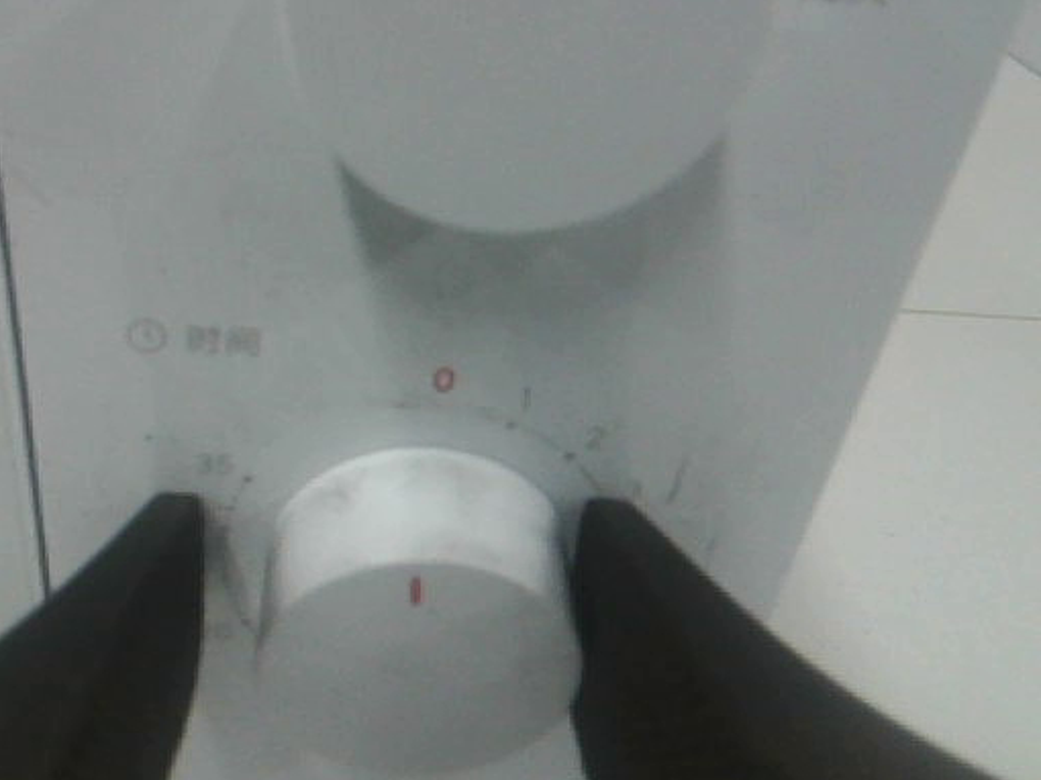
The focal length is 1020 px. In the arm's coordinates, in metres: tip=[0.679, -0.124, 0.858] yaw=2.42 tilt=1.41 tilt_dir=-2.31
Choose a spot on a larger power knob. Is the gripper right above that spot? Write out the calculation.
Larger power knob: pixel (531, 17)
Going straight down, the gripper lands at: (389, 567)
Error right in the image ~ 0.003 m
Error up in the image ~ -0.013 m, ignoring height (the point only appears above the landing spot because of the viewpoint)
Image right, in the arm's axes = (cos(yaw), sin(yaw)) = (cos(2.42), sin(2.42)) = (-0.751, 0.661)
Image up, in the arm's axes = (-sin(yaw), cos(yaw)) = (-0.661, -0.751)
Move = error right * image right + error up * image up = 0.003 * (-0.751, 0.661) + (-0.013) * (-0.661, -0.751) = (0.006, 0.012) m
Target = tip + move = (0.679, -0.124) + (0.006, 0.012) = (0.685, -0.112) m
Distance to move = sqrt(0.006**2 + 0.012**2) = 0.013 m
Lined up (within 0.02 m)? 0.013 < 0.02, so yes
